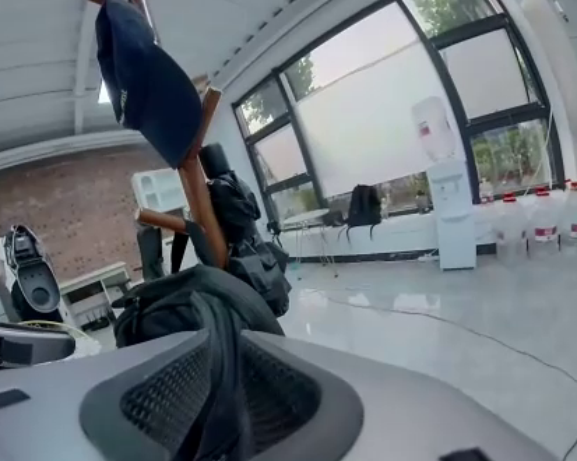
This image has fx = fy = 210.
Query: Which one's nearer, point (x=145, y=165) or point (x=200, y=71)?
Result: point (x=200, y=71)
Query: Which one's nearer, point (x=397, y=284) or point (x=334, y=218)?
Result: point (x=397, y=284)
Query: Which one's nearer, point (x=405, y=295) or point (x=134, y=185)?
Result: point (x=405, y=295)
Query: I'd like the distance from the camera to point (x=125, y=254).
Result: 2.34 metres
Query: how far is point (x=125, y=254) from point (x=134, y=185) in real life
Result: 1.04 metres
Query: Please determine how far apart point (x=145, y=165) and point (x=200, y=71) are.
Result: 1.61 metres
